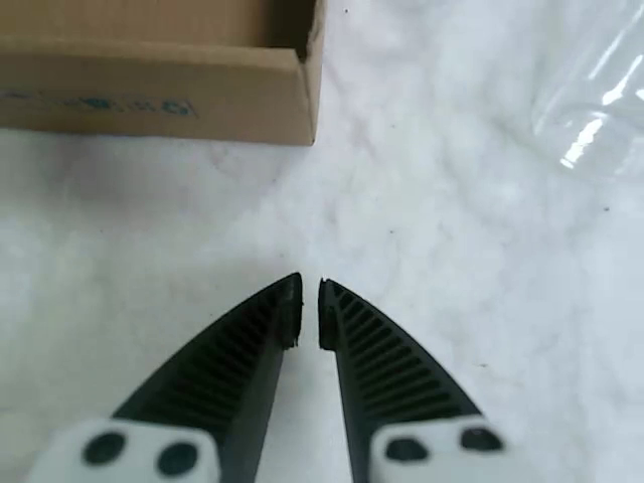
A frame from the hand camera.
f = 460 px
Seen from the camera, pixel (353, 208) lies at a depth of 17 cm.
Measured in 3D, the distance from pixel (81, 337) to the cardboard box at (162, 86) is 10 cm.
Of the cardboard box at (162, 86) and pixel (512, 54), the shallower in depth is the cardboard box at (162, 86).
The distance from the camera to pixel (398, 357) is 10 cm.
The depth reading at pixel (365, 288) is 16 cm.
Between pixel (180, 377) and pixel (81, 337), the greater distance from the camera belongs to pixel (81, 337).
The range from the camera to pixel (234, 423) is 8 cm.
